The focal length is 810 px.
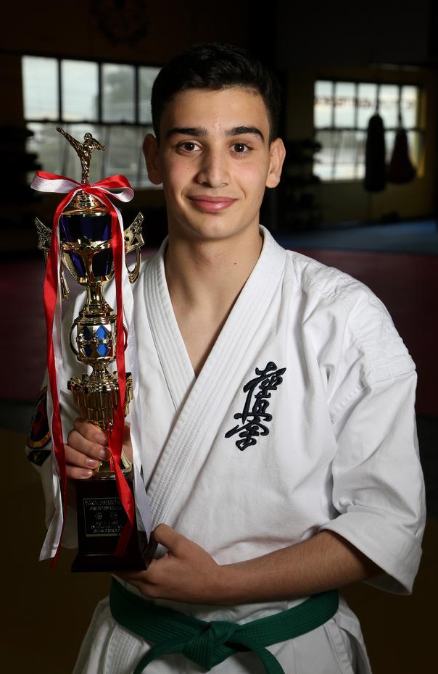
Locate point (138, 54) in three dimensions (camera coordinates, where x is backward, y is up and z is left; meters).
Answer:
(-13.25, 4.60, 1.32)

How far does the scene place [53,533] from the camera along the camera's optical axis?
1.36 meters

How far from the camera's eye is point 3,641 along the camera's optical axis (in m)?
2.48

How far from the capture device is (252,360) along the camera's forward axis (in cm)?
135

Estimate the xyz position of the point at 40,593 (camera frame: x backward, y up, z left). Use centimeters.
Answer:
(-277, -87, 61)

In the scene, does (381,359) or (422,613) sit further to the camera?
(422,613)

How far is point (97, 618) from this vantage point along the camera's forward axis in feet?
4.76

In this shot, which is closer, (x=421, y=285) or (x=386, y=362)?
(x=386, y=362)

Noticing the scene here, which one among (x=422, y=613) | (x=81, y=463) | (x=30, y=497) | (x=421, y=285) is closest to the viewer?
(x=81, y=463)

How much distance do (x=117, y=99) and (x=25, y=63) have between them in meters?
1.86

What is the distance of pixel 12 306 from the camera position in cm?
803

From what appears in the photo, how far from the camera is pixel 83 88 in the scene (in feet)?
41.6

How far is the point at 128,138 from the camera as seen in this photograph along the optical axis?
1339 centimetres

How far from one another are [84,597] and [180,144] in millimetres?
1920

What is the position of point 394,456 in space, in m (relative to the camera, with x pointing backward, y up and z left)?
(-1.22, -0.18, -0.26)

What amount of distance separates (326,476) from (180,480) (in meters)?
0.24

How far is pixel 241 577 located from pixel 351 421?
29 centimetres

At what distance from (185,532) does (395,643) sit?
56.5 inches

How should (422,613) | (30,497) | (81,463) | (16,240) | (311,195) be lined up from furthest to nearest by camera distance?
(311,195), (16,240), (30,497), (422,613), (81,463)

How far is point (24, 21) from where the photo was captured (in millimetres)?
11625

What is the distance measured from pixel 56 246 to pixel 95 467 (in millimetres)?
341

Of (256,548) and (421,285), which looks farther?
(421,285)

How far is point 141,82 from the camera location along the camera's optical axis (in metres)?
13.5
